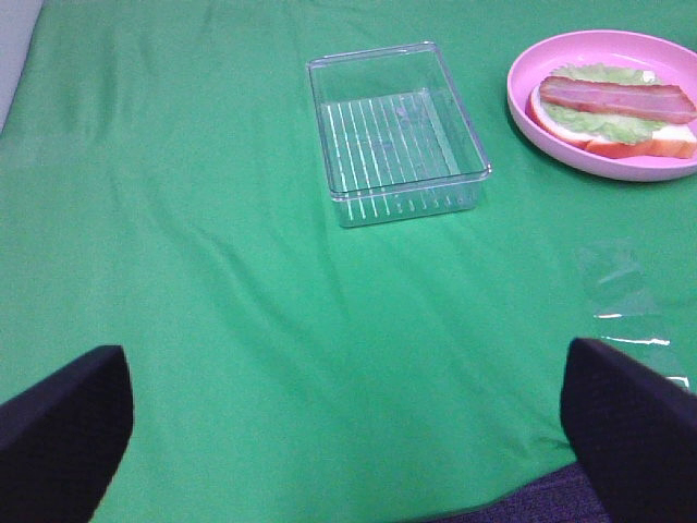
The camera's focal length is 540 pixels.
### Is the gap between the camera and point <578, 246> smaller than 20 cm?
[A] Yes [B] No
B

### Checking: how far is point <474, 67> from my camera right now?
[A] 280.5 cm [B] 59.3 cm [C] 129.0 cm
B

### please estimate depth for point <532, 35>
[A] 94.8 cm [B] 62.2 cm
B

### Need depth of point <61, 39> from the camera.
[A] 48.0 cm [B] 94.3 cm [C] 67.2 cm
C

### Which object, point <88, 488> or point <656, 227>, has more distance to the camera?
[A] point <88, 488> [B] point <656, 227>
B

